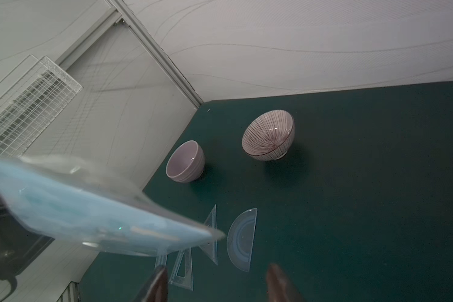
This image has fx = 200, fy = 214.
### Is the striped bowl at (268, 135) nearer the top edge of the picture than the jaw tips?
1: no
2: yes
2: yes

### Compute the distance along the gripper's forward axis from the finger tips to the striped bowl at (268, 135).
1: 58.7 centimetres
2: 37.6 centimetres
2: 37.6 centimetres

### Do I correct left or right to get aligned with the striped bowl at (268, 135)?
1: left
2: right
2: right

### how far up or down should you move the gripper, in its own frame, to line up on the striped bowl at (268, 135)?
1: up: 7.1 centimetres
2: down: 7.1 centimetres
2: down: 7.1 centimetres

